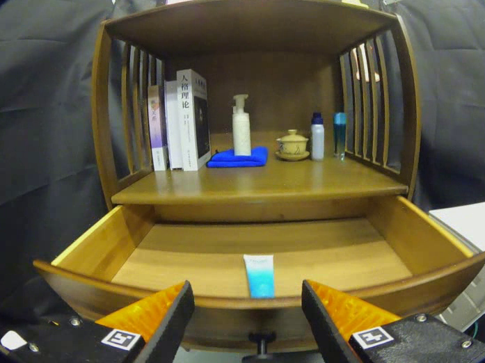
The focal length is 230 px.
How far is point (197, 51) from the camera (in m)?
0.517
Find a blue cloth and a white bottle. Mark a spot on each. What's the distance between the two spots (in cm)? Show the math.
Blue cloth: pixel (225, 159), depth: about 53.5 cm
White bottle: pixel (241, 117), depth: about 54.0 cm
Gap across the image: about 12.7 cm
Depth gap = 54.0 - 53.5 = 0.5 cm
Distance = sqrt(gap across the image^2 + depth gap^2) = sqrt(12.7^2 + 0.5^2) = 12.7 cm
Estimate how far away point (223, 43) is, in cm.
47.3
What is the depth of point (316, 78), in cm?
58.6
